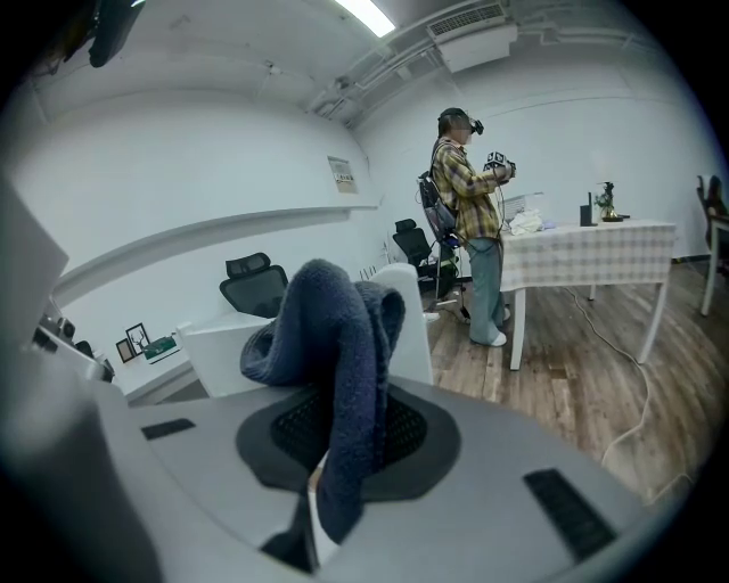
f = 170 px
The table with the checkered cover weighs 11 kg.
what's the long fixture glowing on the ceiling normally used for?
It's used to light up the room.
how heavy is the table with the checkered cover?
11 kg
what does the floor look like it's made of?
wood or wood-look planks
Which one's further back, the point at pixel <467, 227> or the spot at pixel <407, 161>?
spot at pixel <407, 161>
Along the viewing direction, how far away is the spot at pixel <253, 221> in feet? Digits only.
4.5
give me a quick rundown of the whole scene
A fisheye view of a white-walled office-like room, with a dark blue fuzzy cloth held up close in front of the camera. Further back, someone in a plaid shirt and a headset stands at a table with a checkered tablecloth. There are also black mesh-backed office chairs and white desks around.
